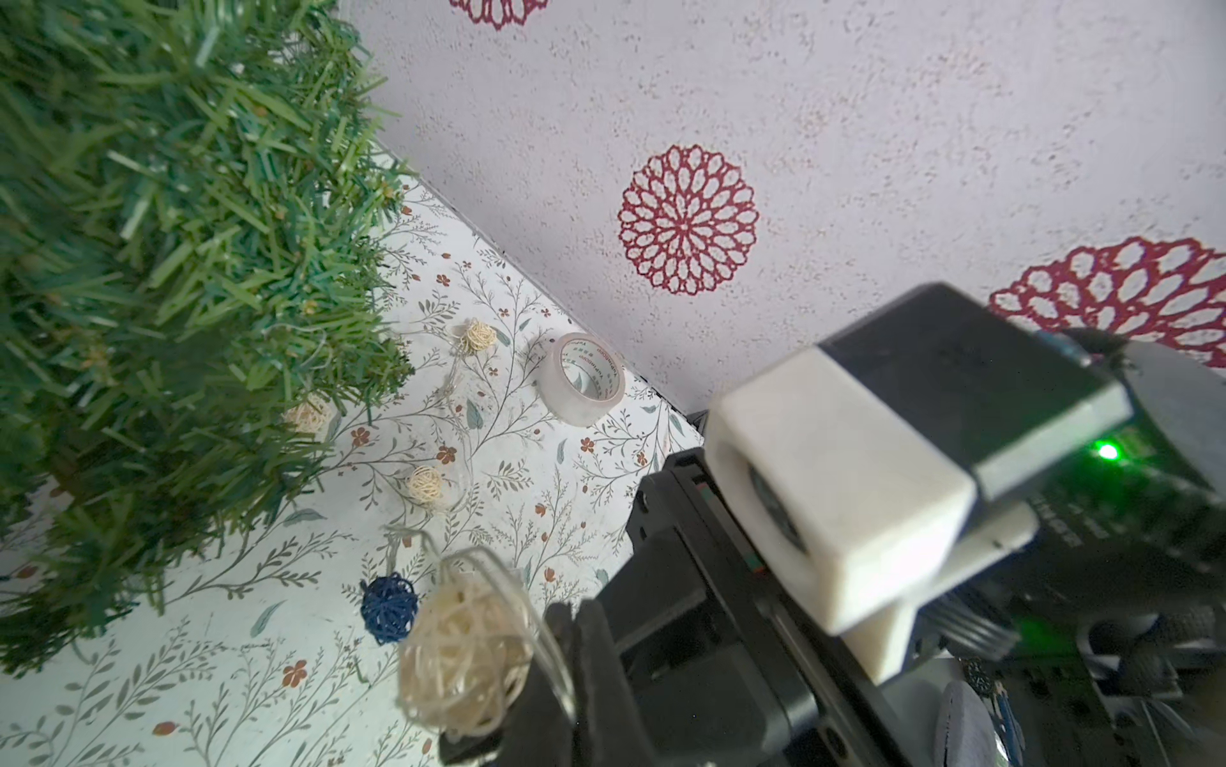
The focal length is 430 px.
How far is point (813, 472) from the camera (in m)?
0.068
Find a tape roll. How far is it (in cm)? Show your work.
Pixel: (576, 358)
Opposite edges: (549, 409), (608, 351)
Size in pixels = √((608 − 549)² + (409 − 351)²) = 83 px
Actual size ≈ 10.4 cm
Distance = focal length × actual size ÷ size in pixels = 430 × 10.4 ÷ 83 = 53.9 cm
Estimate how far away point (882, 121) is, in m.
0.402
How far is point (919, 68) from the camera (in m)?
0.374
